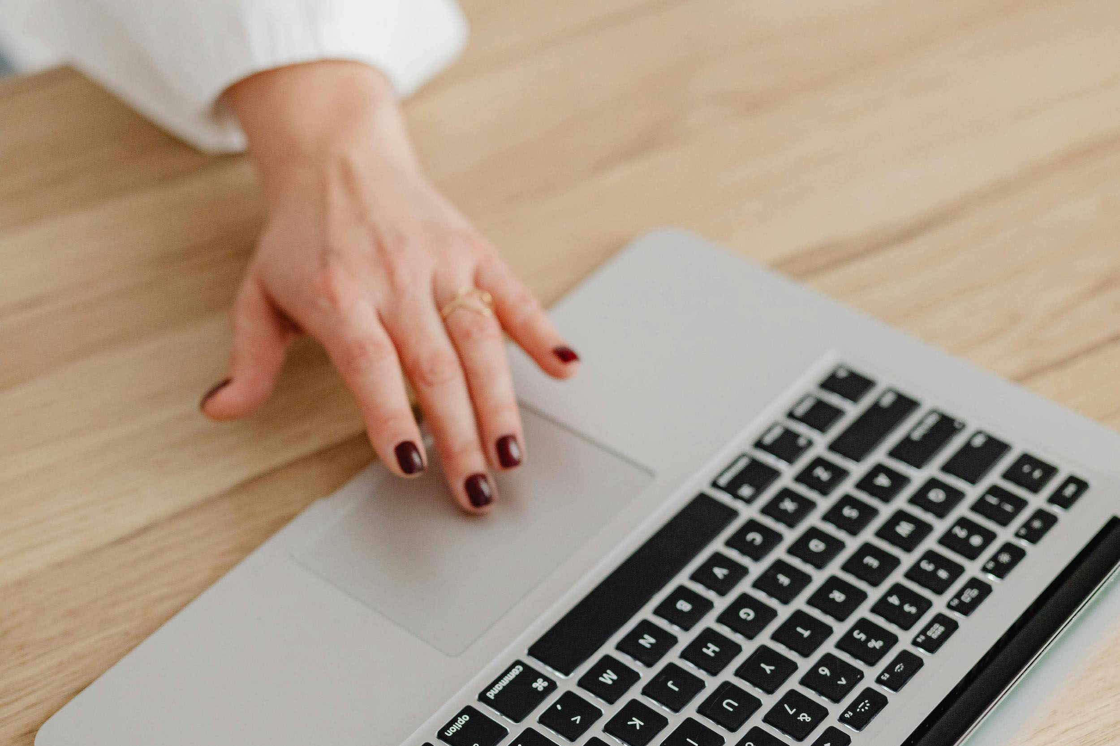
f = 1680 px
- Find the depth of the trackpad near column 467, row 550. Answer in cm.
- 58.7 centimeters
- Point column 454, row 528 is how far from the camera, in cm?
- 59.6 centimeters
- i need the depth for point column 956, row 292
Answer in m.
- 0.666 meters
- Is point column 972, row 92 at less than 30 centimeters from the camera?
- no
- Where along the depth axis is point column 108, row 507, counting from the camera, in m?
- 0.610 meters
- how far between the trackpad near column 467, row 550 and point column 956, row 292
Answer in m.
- 0.225 meters
